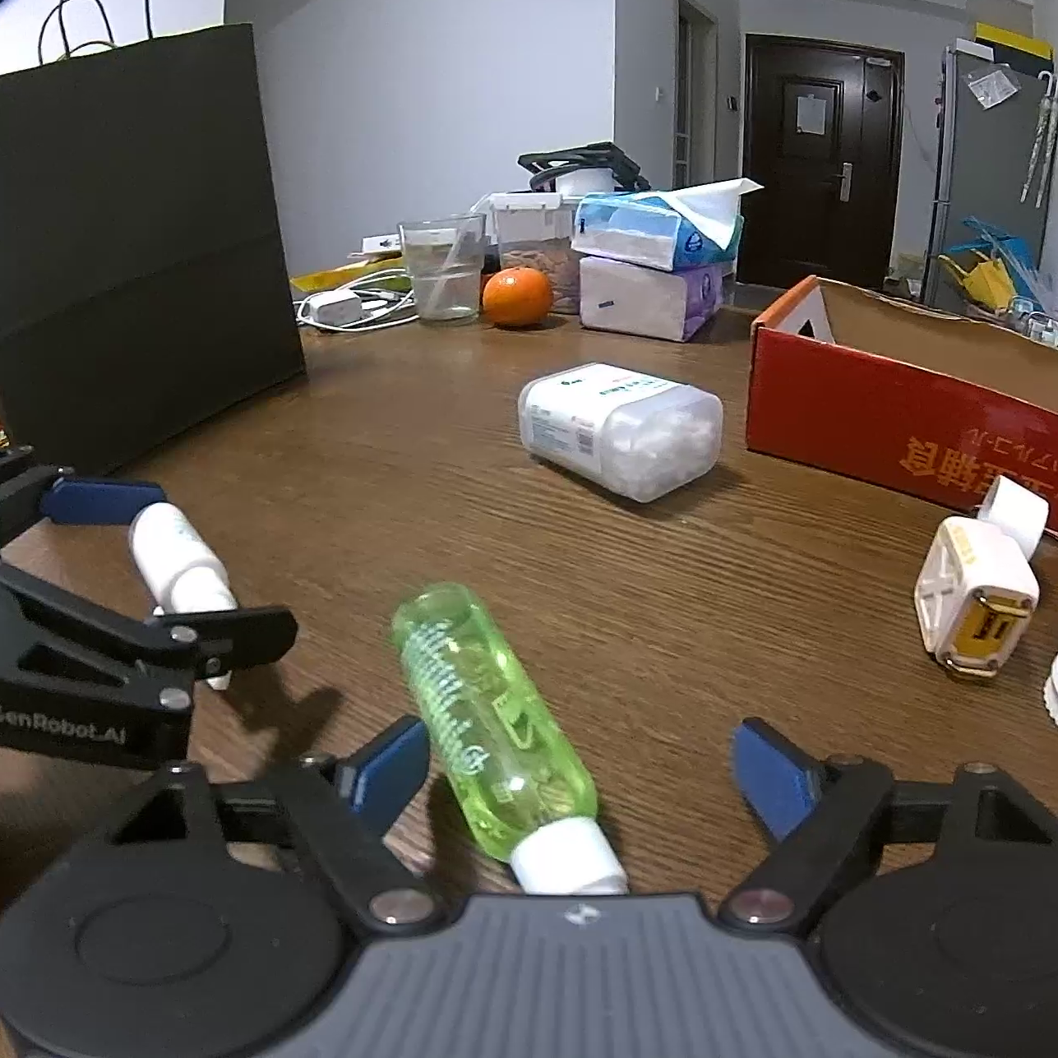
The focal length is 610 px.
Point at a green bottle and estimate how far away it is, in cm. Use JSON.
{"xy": [525, 792], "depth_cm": 13.2}
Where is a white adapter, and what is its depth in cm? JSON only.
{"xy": [334, 306], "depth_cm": 55.1}
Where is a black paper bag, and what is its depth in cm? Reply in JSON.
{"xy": [119, 239], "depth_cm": 27.4}
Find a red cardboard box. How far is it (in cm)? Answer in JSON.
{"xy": [927, 403], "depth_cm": 25.6}
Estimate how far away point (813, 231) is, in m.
3.798
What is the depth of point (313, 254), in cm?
316.4
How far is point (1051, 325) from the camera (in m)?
1.355
